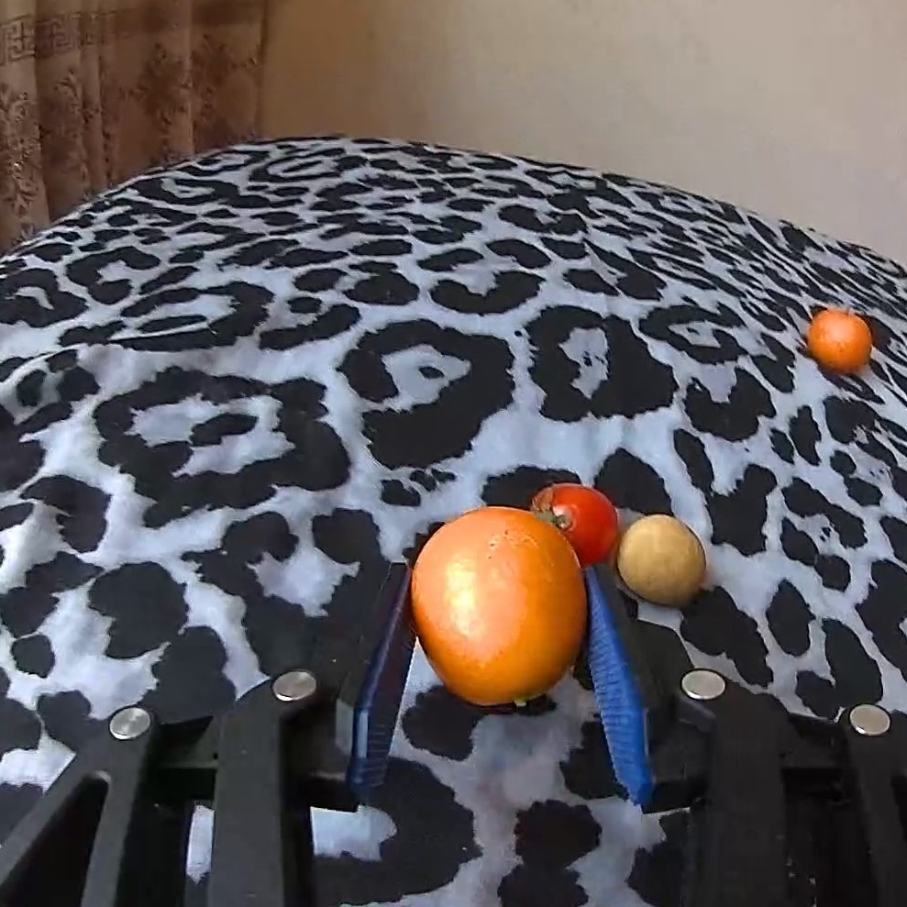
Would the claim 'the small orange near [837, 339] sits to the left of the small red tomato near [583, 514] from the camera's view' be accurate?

no

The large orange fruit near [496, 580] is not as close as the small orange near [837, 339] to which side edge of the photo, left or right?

right

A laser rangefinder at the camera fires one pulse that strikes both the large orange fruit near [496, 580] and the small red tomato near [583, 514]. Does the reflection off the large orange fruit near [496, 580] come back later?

no

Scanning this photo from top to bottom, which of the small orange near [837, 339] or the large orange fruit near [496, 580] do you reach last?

the large orange fruit

